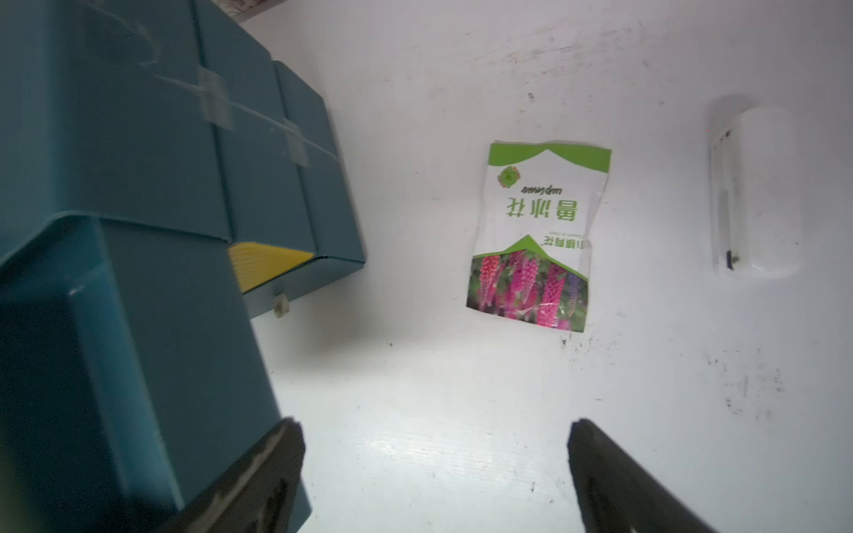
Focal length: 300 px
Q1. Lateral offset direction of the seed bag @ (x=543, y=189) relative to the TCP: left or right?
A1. right

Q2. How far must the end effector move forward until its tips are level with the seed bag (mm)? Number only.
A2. 202

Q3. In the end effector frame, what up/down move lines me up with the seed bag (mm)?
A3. 26 up

